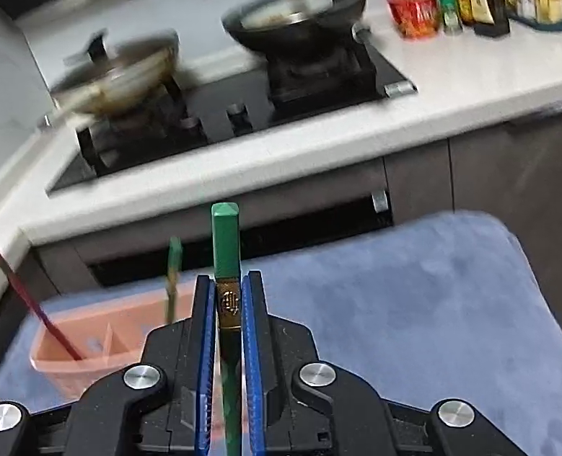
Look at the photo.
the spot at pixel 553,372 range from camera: 348 mm
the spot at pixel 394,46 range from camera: 983 mm
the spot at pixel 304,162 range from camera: 705 mm
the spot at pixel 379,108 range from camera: 741 mm
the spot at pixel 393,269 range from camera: 519 mm
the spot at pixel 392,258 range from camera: 532 mm
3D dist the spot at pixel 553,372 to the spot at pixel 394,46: 850 mm
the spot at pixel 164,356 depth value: 87 mm
